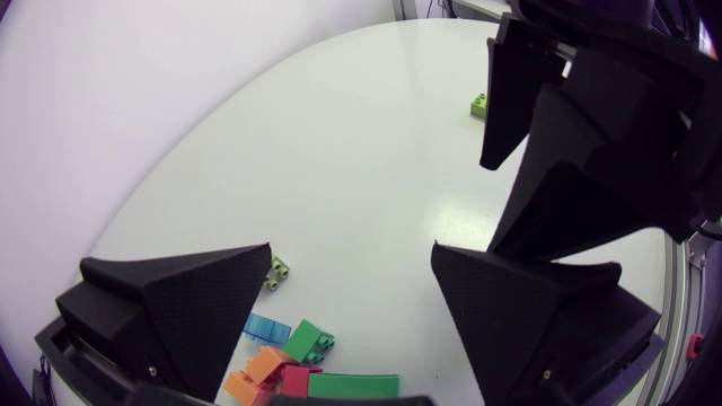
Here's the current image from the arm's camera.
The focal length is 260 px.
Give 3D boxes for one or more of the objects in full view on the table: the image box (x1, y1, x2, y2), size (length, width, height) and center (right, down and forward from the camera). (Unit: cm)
lime green toy brick: [282, 319, 335, 364]; [3.1, 2.5, 3.1]; [-3.7, 11.4, 17.9] cm

